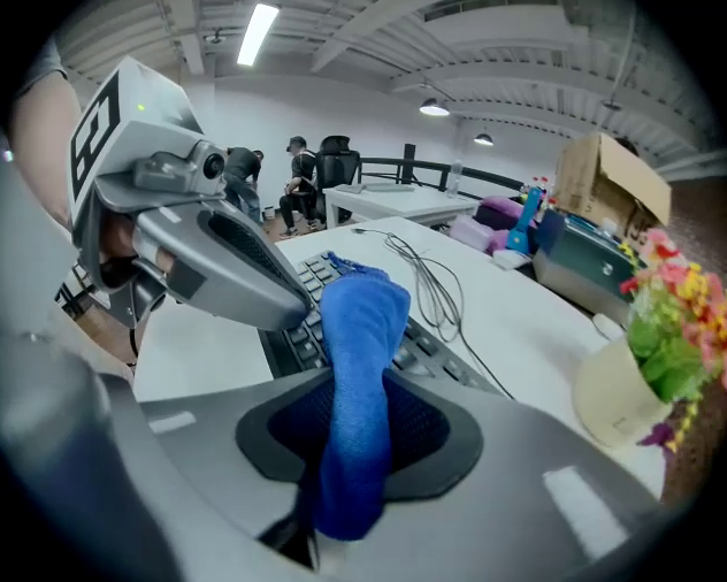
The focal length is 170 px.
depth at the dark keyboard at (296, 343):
14.0 centimeters
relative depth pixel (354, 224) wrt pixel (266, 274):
32.7 centimeters
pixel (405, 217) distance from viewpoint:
58.0 centimeters
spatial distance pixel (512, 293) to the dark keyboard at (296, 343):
31.2 centimeters
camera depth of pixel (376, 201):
64.1 centimeters
